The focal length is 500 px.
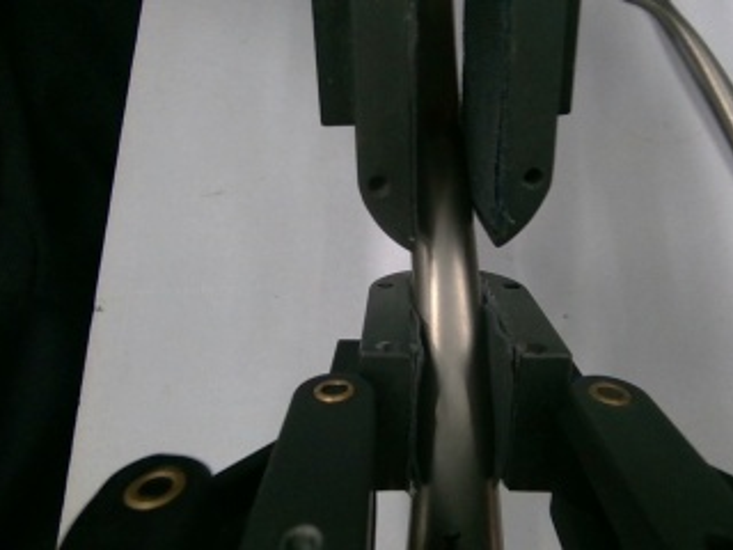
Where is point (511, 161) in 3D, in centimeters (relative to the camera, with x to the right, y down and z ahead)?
(2.2, -1.7, 7.3)

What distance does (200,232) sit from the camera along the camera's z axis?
0.486 feet

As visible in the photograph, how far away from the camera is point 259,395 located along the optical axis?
13.2cm

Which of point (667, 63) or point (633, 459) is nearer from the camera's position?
point (633, 459)

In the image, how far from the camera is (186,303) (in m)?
0.141

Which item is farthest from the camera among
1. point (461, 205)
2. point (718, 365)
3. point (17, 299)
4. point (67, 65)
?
point (67, 65)

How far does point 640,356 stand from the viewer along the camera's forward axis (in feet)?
0.425

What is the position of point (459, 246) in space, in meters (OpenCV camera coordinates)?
(0.015, -0.005, 0.079)

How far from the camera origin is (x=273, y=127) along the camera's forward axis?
0.158 m

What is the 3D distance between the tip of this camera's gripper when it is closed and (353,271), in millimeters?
36

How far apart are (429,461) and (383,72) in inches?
2.14

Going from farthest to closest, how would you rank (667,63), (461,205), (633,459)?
(667,63), (461,205), (633,459)

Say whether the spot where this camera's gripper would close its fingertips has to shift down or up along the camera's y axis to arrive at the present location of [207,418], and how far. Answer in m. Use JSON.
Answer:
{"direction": "down", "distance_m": 0.031}

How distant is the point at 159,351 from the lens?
5.41 inches

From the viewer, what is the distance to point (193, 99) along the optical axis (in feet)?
0.534

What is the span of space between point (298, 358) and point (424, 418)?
0.068 m

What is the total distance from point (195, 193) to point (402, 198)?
0.315ft

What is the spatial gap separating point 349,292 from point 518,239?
51mm

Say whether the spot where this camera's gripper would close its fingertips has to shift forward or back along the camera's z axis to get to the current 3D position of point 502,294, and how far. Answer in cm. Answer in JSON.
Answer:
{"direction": "back", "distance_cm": 3.1}

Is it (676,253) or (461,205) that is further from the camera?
(676,253)

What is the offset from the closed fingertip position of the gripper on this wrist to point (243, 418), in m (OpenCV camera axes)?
(-0.047, 0.031, 0.019)

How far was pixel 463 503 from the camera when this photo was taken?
0.067 meters

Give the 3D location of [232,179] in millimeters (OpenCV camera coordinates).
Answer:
(-40, -29, 153)

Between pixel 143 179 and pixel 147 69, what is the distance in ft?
0.134

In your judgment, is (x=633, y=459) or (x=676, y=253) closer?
(x=633, y=459)

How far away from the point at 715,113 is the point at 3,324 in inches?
9.89

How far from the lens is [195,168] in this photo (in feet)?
0.508
